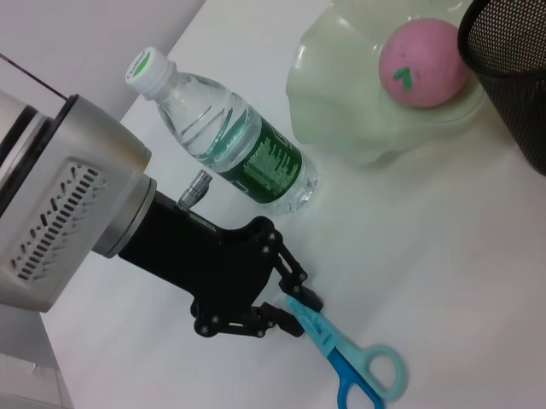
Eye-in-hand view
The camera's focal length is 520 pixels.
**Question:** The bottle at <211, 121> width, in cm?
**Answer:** roughly 5.7cm

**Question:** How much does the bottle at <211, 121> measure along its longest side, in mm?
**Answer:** Estimated 178mm.

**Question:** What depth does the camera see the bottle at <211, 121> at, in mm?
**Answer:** The camera is 378mm from the bottle at <211, 121>.

